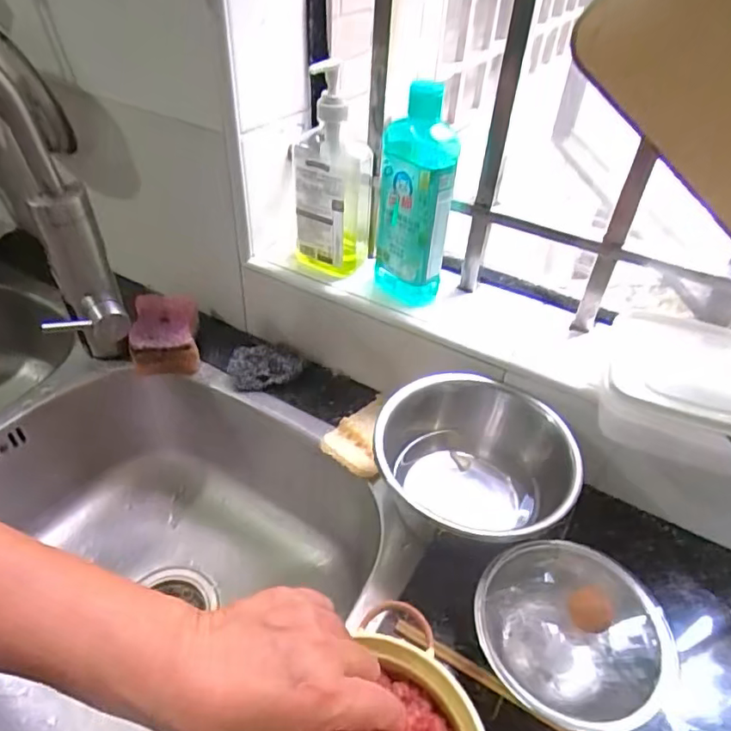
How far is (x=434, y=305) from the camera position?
59.6cm

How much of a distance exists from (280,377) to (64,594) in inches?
14.62

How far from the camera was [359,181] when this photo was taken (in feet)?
1.978

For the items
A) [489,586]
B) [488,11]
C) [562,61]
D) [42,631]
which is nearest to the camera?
[42,631]

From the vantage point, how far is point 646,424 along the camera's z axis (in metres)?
0.439

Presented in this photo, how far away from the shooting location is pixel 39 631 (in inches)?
10.48

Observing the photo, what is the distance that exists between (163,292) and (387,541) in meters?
0.471

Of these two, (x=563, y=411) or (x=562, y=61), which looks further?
(x=562, y=61)

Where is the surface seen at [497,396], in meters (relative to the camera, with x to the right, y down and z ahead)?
(0.129, 0.031, 0.543)

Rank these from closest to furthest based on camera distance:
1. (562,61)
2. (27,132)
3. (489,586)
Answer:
(489,586) → (27,132) → (562,61)

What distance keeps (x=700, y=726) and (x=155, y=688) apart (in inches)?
15.11

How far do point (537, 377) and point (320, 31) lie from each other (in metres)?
0.466

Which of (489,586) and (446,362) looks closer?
(489,586)

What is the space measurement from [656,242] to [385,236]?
0.293m

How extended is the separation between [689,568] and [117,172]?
764mm

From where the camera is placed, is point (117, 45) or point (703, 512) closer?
point (703, 512)

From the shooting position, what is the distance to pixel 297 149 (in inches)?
23.22

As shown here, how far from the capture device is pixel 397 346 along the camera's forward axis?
1.963ft

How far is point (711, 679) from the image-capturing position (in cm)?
42.7

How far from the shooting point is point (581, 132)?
42.69 inches

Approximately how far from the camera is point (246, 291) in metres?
0.681

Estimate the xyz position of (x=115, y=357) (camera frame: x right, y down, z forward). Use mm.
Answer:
(-304, -10, 677)

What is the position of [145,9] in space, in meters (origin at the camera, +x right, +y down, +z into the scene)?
(-0.209, -0.337, 0.528)
